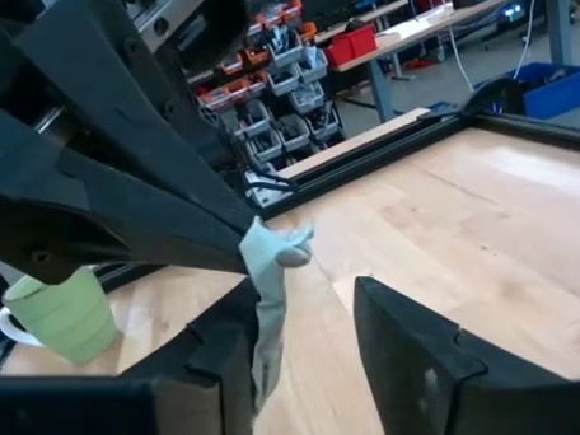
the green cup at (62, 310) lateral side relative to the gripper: left
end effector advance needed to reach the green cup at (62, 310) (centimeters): 26.4
